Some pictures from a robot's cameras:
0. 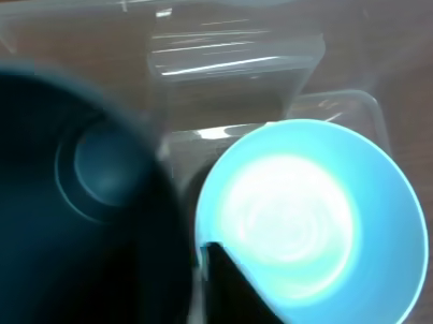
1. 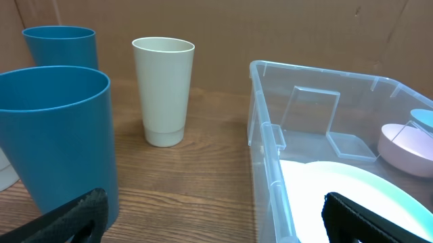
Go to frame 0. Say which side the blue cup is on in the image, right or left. Right.
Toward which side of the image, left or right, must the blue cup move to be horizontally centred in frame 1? Right.
